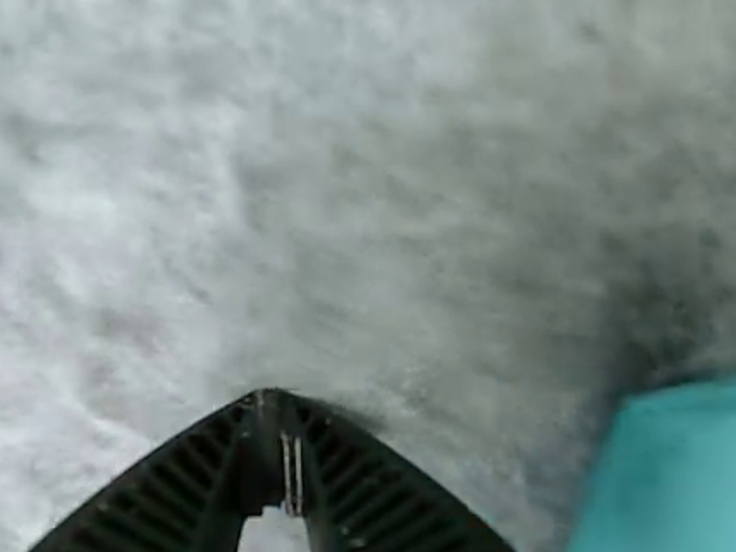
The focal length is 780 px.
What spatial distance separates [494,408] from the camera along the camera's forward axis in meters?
0.119

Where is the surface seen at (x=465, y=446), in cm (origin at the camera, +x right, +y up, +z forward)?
(1.5, -2.6, 12.1)

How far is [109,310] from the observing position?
0.107m

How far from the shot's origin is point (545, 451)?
123mm

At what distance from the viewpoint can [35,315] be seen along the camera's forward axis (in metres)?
0.107

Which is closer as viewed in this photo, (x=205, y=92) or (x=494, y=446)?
(x=205, y=92)

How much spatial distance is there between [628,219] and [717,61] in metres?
0.022

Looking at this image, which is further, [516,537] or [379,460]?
[516,537]

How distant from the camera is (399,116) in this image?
10.0cm

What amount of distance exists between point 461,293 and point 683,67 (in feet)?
0.130

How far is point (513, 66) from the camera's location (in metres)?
0.099

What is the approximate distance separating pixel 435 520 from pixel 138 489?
0.038 metres

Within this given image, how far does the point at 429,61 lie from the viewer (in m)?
0.098

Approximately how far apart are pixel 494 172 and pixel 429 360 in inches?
1.13

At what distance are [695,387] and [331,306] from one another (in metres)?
0.055

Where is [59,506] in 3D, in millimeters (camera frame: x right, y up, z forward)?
(-48, -36, 120)

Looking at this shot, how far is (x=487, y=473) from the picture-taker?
0.123 metres

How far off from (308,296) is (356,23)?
1.45 inches

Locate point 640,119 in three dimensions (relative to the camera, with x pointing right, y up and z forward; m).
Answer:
(0.035, 0.020, 0.103)

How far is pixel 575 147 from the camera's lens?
10.4 cm
